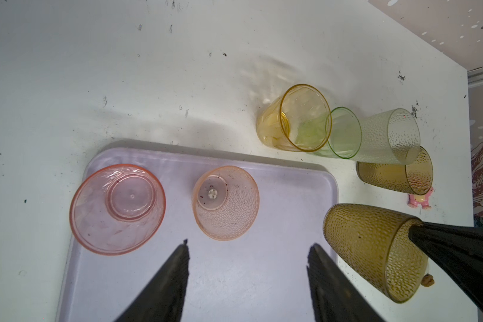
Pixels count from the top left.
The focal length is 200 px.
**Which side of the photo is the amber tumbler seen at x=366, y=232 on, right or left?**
right

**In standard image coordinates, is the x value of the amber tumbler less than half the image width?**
no

